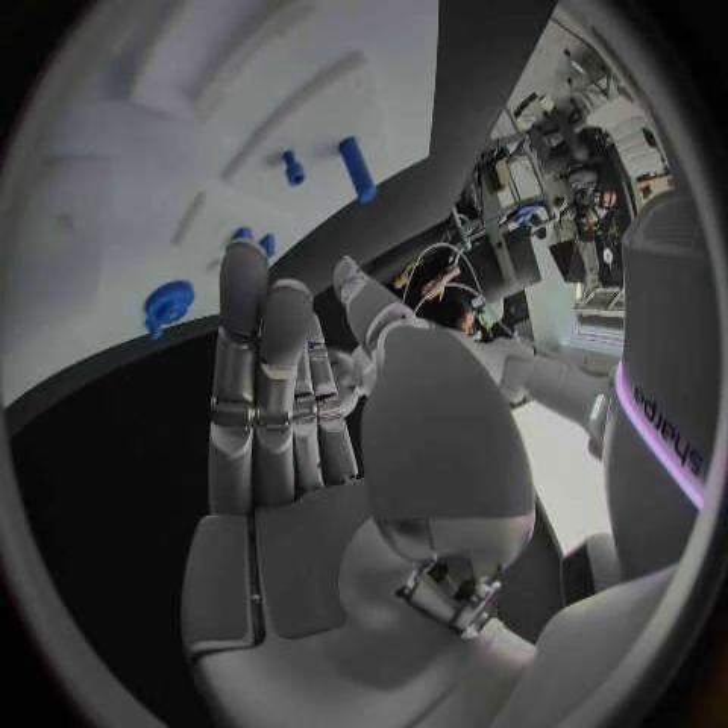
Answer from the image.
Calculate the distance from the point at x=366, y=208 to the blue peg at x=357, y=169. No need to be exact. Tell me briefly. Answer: Straight line: 166 millimetres.
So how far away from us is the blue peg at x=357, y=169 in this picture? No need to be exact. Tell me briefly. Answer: About 130 millimetres from the camera.
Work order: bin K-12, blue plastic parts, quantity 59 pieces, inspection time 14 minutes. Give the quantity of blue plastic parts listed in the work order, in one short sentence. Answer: The work order lists 59 pieces.
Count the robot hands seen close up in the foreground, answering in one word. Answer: One
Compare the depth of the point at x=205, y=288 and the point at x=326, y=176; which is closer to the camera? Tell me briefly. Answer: The point at x=326, y=176 is closer.
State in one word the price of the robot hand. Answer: Unknown
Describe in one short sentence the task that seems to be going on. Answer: A robot hand seems to be reaching toward small blue parts on a white surface, perhaps to pick up or assemble them.
